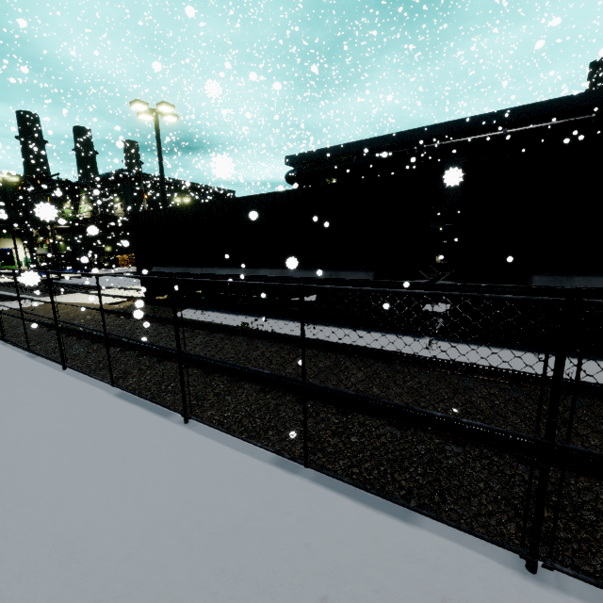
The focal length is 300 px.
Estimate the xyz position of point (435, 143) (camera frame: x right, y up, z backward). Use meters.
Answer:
(9.39, 11.03, -21.08)

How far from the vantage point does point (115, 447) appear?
3977 millimetres

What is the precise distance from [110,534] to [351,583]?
2157mm

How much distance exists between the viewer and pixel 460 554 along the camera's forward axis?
8.14 ft

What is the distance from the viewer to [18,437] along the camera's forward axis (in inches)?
166

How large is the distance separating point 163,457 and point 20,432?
2.40 meters

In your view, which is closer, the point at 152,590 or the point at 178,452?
the point at 152,590

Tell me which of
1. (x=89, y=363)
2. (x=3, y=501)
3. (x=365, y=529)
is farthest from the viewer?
(x=89, y=363)

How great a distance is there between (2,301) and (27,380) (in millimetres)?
15444

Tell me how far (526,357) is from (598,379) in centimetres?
111

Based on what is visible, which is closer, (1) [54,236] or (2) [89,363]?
(2) [89,363]

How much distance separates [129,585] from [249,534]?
3.09 feet

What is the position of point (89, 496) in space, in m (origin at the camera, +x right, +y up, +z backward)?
(-2.24, -2.05, -3.17)

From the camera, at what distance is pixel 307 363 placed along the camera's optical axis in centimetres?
630

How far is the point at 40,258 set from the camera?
46562 millimetres

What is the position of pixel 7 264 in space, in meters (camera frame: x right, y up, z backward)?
(-32.99, 4.17, -33.78)

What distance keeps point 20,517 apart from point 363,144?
2690 centimetres

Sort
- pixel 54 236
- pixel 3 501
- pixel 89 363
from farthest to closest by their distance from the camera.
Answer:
pixel 54 236 > pixel 89 363 > pixel 3 501

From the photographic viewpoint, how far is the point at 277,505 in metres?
3.01

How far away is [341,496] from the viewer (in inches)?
122

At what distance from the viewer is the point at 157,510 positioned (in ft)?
9.82

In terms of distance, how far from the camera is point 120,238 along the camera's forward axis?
4738 centimetres
